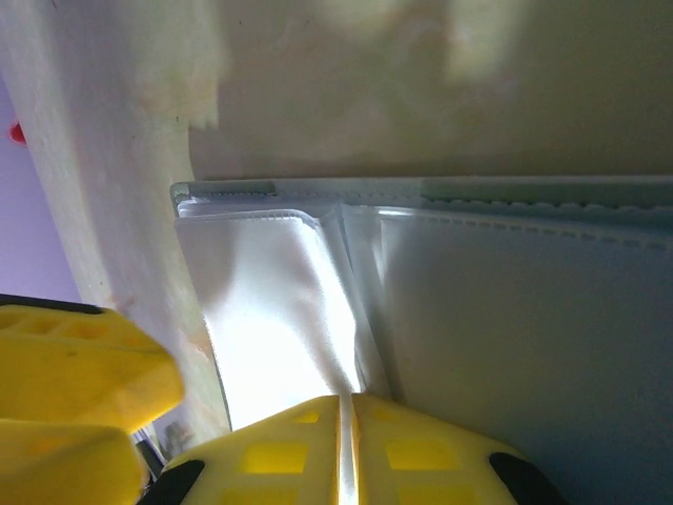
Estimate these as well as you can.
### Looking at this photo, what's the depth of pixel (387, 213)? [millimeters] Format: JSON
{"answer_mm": 69}

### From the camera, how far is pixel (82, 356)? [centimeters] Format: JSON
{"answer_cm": 10.9}

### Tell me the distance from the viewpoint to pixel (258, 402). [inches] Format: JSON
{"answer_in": 5.1}

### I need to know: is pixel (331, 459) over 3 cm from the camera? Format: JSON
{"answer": true}

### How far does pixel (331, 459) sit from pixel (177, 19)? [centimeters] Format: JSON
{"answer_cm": 11.8}

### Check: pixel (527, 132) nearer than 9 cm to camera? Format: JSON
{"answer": true}

